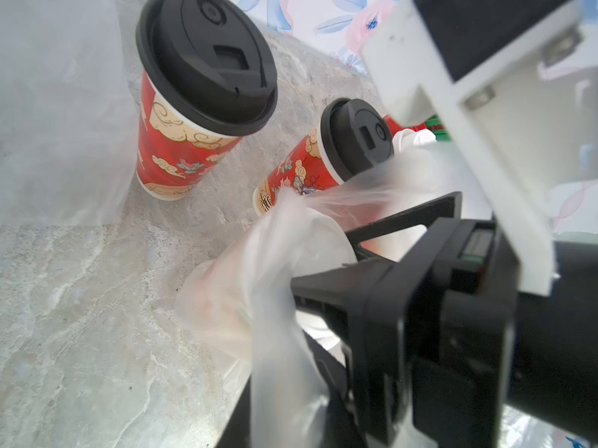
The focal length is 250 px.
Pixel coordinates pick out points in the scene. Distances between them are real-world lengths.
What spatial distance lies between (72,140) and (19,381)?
0.20 meters

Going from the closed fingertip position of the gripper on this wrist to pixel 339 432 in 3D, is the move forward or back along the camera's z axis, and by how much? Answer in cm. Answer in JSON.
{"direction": "back", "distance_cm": 3.3}

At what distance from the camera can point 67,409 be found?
0.641 ft

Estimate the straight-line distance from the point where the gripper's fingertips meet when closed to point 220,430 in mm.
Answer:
235

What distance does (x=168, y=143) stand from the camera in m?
0.18

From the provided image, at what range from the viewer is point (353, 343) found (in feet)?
0.23

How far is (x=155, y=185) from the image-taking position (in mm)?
249

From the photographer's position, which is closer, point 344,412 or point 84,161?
point 344,412

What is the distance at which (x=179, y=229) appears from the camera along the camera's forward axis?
0.28 metres

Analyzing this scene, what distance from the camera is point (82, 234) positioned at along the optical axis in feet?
0.75

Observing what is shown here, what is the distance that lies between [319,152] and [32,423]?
0.993ft

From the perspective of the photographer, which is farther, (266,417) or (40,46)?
(40,46)

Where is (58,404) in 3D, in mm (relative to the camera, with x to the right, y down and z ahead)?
(-192, 135, 193)

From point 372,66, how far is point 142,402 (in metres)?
0.30

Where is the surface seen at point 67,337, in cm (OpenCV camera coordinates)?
(-19.6, 9.0, 20.6)

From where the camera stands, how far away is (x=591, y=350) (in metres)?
0.07

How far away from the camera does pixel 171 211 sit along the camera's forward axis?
0.28 metres

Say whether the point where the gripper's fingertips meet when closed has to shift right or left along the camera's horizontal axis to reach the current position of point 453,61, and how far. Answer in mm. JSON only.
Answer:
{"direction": "right", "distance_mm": 42}

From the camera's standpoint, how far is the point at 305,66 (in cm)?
49.6

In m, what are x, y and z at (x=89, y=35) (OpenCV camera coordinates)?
(-0.229, -0.194, 0.272)

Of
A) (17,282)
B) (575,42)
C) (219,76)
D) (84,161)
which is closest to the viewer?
(575,42)

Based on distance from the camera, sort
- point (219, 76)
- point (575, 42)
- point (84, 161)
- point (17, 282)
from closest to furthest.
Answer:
point (575, 42), point (219, 76), point (17, 282), point (84, 161)

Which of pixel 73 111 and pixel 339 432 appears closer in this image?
pixel 339 432

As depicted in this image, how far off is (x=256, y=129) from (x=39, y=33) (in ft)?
0.87

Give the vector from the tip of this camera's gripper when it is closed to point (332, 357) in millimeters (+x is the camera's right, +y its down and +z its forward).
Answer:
(15, -3, 2)

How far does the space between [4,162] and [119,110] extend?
0.353 feet

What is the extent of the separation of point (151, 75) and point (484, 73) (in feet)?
0.50
